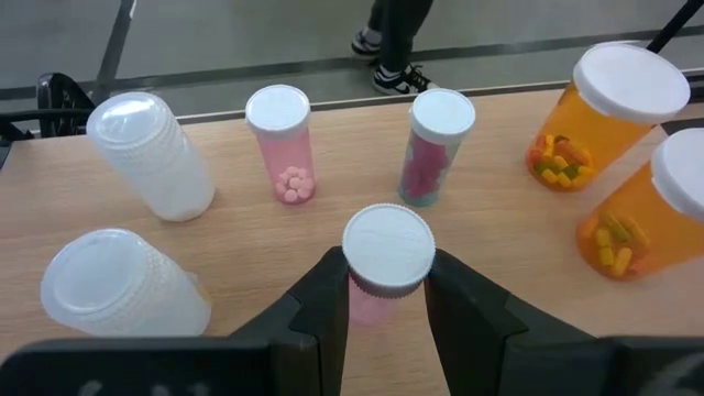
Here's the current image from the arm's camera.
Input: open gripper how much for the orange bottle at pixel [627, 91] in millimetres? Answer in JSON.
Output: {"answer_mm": 41}
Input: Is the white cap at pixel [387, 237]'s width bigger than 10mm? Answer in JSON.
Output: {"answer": true}
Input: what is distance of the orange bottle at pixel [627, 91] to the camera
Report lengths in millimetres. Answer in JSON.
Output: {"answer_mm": 148}
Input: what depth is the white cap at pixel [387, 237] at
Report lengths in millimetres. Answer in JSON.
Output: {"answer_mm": 95}
